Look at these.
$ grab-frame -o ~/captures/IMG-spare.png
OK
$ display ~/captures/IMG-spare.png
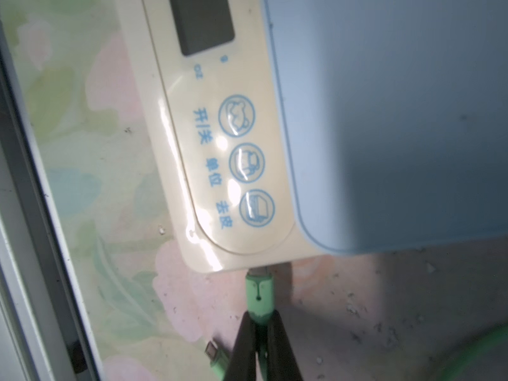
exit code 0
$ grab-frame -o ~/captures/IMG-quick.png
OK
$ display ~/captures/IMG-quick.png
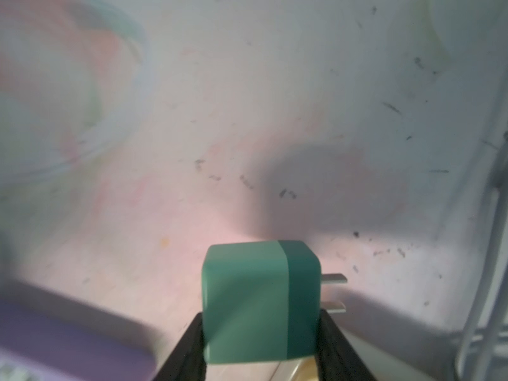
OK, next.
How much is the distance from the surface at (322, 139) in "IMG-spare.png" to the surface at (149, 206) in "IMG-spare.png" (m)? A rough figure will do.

0.08

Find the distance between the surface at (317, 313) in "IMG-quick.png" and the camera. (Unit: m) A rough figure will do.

0.08

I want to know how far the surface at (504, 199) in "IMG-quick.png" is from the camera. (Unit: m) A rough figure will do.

0.11

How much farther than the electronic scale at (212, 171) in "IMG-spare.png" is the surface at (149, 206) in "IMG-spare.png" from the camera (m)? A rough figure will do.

0.03

